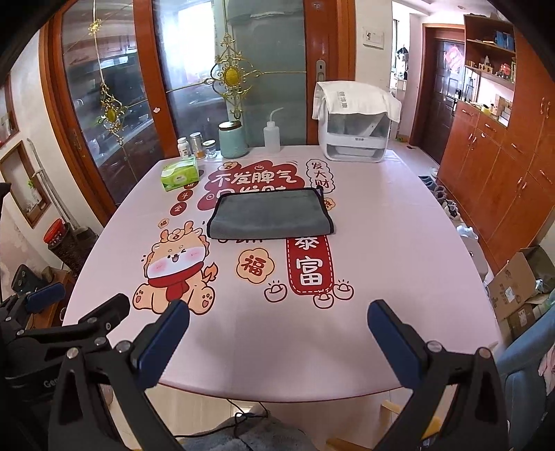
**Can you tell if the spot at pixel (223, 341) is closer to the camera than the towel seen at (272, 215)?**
Yep.

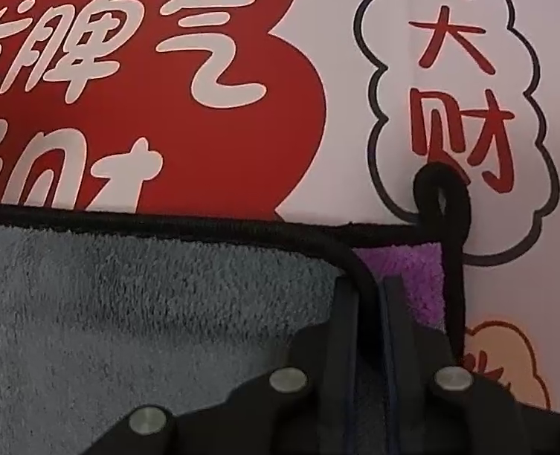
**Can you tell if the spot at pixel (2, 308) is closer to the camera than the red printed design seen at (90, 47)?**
Yep.

